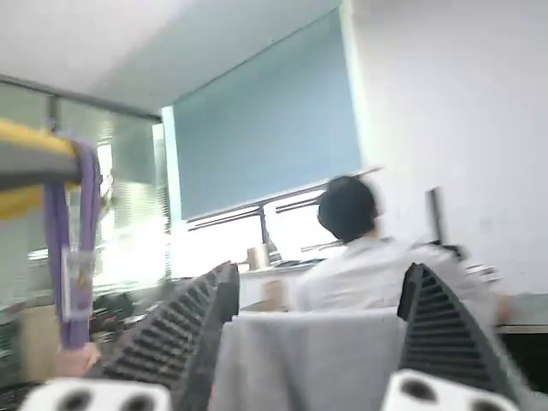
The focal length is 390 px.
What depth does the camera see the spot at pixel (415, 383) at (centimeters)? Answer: Maybe 7.4 cm.
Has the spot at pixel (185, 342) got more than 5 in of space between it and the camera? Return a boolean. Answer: false
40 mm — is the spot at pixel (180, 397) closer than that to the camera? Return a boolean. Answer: false
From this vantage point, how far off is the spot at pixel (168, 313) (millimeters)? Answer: It's 102 mm away.
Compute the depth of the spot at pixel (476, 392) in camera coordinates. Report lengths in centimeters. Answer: 7.4 cm or so.
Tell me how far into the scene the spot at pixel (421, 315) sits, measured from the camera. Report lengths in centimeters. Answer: Roughly 10.0 cm.
